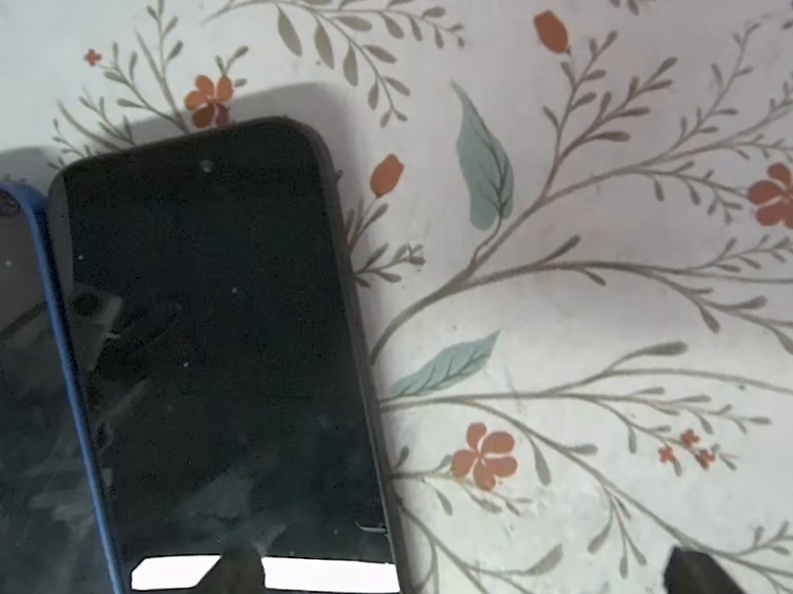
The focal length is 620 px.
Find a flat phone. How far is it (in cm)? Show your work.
Position in the image: (238, 443)
Edges: (100, 481), (380, 426)
Size in pixels = sqrt((380 - 100)^2 + (481 - 426)^2) = 285 px
Physical size ≈ 7.2 cm
Distance = focal length * physical size / size in pixels = 620 * 7.2 / 285 = 15.7 cm
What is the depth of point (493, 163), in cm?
14.8
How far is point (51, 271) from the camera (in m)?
0.150
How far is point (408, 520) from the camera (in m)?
0.155
